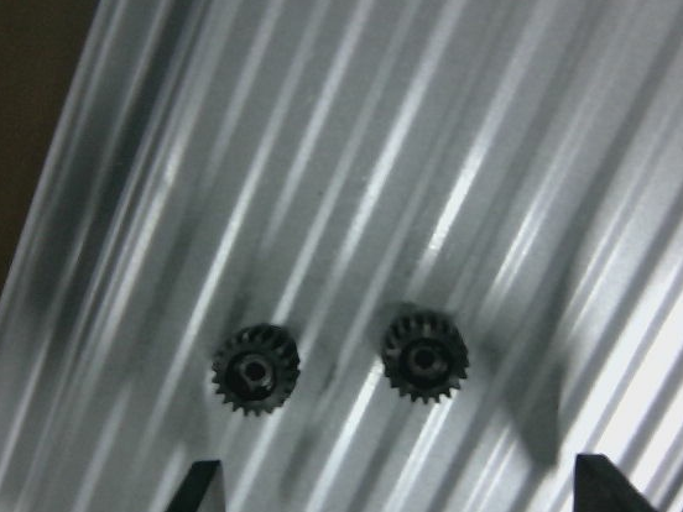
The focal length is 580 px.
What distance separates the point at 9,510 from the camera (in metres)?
0.167

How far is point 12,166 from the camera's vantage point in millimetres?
157

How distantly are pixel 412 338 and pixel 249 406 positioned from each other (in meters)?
0.045

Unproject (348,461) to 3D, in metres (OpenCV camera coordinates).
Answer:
(0.002, 0.057, 0.159)

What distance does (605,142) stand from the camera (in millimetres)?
144

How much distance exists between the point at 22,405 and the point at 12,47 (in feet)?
0.319

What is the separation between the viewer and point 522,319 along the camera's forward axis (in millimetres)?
151

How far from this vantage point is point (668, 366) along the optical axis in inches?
5.88

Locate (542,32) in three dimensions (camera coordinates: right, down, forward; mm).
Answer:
(50, -55, 141)

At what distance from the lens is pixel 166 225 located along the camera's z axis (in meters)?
0.154

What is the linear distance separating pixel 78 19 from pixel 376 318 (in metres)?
0.110

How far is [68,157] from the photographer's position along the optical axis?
0.503 feet

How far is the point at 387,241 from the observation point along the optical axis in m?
0.151

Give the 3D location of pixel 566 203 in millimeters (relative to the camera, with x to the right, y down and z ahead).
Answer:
(57, -13, 146)

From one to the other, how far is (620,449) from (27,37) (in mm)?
192

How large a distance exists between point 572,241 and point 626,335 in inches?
1.15

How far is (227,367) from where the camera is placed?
14.6 centimetres

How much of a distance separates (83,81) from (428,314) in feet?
0.356
